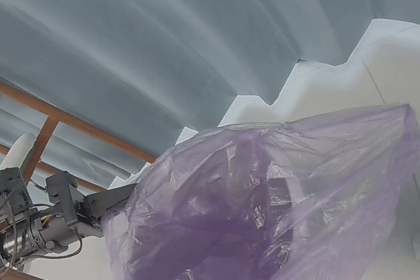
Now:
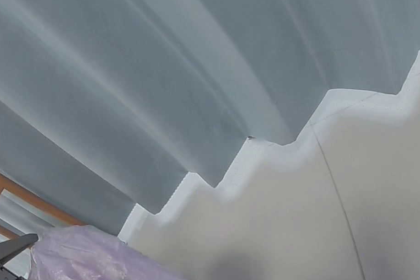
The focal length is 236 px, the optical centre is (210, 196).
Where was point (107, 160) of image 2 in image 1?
[165, 83]
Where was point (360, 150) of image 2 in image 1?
[403, 73]
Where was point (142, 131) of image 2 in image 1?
[196, 55]
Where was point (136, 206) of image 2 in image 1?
[185, 129]
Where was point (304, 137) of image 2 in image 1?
[353, 60]
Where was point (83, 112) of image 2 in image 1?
[140, 37]
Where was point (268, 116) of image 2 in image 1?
[325, 38]
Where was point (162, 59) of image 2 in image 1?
out of view
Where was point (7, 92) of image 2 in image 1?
[63, 22]
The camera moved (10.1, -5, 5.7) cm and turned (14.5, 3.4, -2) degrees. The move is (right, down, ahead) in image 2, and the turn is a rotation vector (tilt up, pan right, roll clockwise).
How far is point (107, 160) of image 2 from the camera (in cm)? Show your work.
In image 1: (165, 83)
Lens distortion: too large to triangulate
Estimated depth ≈ 50.5 cm
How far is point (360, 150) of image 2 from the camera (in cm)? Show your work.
In image 1: (403, 73)
Lens distortion: too large to triangulate
Estimated depth ≈ 34.6 cm
